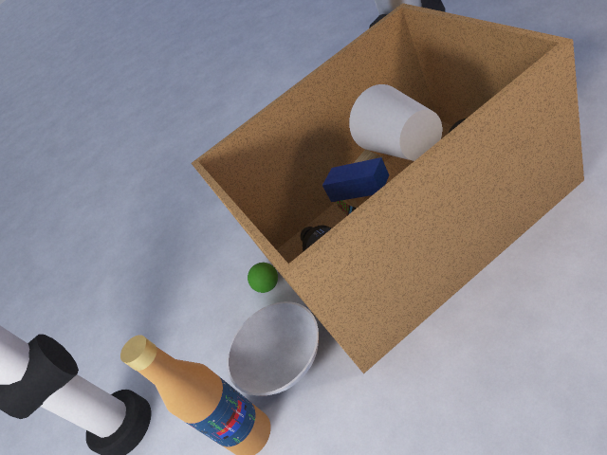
Input: Okay, how far behind the block at [356, 179] does the bowl at [273, 349] sit?
Output: Roughly 10.6 centimetres
Input: Which is nearer to us in this shot, the cup at [394, 123] or the ball at [263, 277]?
Output: The cup
Input: Give me the range from the camera to the spot at pixel [334, 128].
Output: Roughly 79.6 centimetres
Input: farther from camera: the spot at pixel [423, 262] or the spot at pixel [366, 207]?
Output: The spot at pixel [423, 262]
